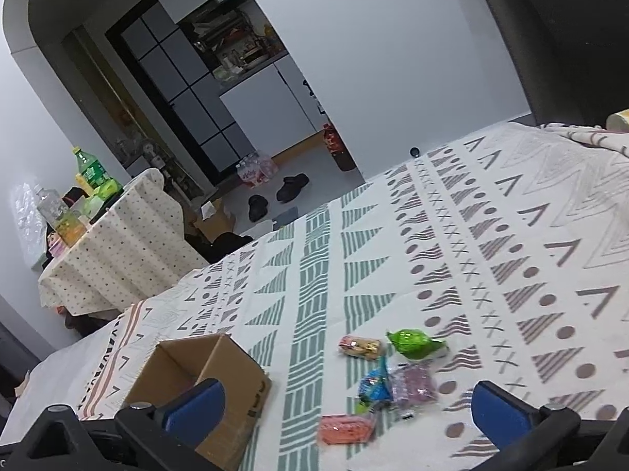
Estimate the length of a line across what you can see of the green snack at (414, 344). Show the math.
Actual size ≈ 4.9 cm
Endpoints: (387, 332), (432, 352)
Apparent size = √((432 - 387)² + (352 - 332)²) = 49 px
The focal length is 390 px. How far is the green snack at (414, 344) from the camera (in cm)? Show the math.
Depth = focal length × actual size / apparent size = 390 × 4.9 / 49 = 39.0 cm
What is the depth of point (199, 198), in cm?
327.2
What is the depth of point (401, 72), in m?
1.387
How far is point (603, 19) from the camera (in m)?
0.435
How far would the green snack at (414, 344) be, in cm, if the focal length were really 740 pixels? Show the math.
Depth = focal length × actual size / apparent size = 740 × 4.9 / 49 = 74.0 cm
